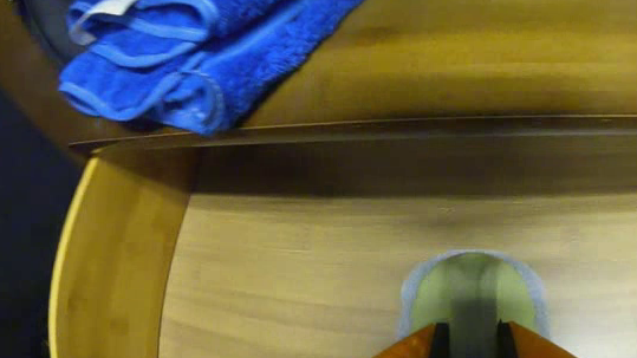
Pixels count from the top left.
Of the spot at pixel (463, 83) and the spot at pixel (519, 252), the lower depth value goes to the spot at pixel (463, 83).
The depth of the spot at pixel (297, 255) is 257 mm.
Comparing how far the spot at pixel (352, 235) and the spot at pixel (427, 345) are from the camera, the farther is the spot at pixel (352, 235).
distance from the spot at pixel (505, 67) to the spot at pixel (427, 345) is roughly 122 mm
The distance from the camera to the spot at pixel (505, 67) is 131 mm.
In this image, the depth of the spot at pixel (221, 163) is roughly 327 mm.
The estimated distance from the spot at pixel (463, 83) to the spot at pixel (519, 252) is 126 mm.
